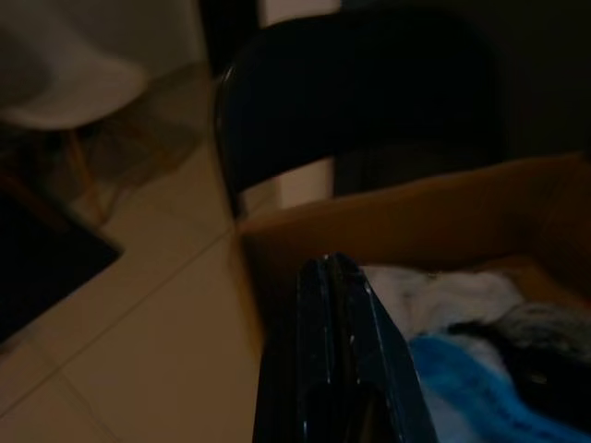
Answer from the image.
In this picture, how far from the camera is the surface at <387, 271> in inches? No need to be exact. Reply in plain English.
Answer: Estimated at 17 inches.
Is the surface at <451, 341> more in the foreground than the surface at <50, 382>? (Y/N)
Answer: Y
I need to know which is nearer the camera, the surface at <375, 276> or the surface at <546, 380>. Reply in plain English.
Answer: the surface at <546, 380>
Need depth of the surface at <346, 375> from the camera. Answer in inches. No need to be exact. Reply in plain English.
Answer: The camera is 3 inches from the surface at <346, 375>.
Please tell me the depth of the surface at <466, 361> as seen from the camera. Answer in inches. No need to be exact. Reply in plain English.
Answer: 13 inches or so.
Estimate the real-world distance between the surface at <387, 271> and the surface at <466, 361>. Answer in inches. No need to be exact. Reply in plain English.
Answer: Best guess: 6 inches.
